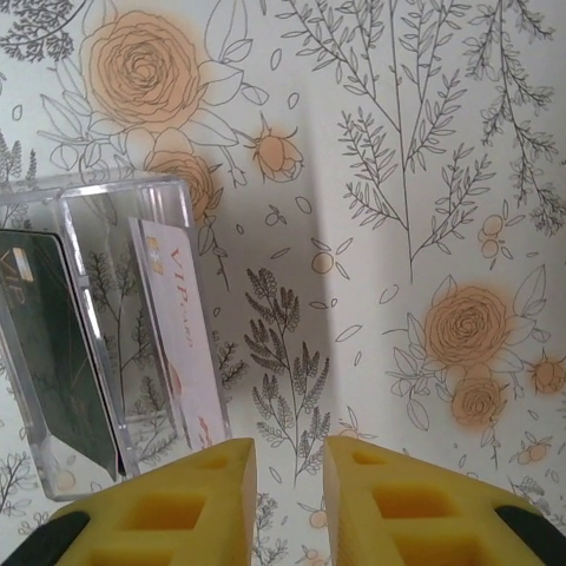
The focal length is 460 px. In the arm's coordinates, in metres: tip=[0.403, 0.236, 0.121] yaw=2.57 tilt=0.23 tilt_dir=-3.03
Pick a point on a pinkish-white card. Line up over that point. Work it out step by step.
Pinkish-white card: at (178, 331)
Going straight down, the gripper lands at: (240, 297)
Error right in the picture: about -0.024 m
Error up in the picture: about 0.006 m (as if seen from straight overhead; perspective puts the point's pixel below the landing spot)
Picture right, in the arm's axes = (cos(yaw), sin(yaw)) = (cos(2.57), sin(2.57)) = (-0.841, 0.541)
Picture up, in the arm's axes = (-sin(yaw), cos(yaw)) = (-0.541, -0.841)
Move = error right * picture right + error up * picture up = -0.024 * (-0.841, 0.541) + 0.006 * (-0.541, -0.841) = (0.017, -0.018) m
Target = tip + move = (0.403, 0.236) + (0.017, -0.018) = (0.420, 0.218) m
Distance to move = sqrt(0.017^2 + (-0.018)^2) = 0.025 m
Lined up to begin with (within 0.02 m)? 0.025 >= 0.02, so no
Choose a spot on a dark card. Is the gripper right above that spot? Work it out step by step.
Dark card: at (52, 355)
Going straight down, the gripper lands at: (240, 297)
Error right in the picture: about -0.067 m
Error up in the picture: about -0.006 m
Picture right, in the arm's axes = (cos(yaw), sin(yaw)) = (cos(2.57), sin(2.57)) = (-0.841, 0.541)
Picture up, in the arm's axes = (-sin(yaw), cos(yaw)) = (-0.541, -0.841)
Move = error right * picture right + error up * picture up = -0.067 * (-0.841, 0.541) + (-0.006) * (-0.541, -0.841) = (0.060, -0.031) m
Target = tip + move = (0.403, 0.236) + (0.060, -0.031) = (0.463, 0.205) m
Distance to move = sqrt(0.060^2 + (-0.031)^2) = 0.068 m
Lined up (within 0.02 m)? 0.068 >= 0.02, so no
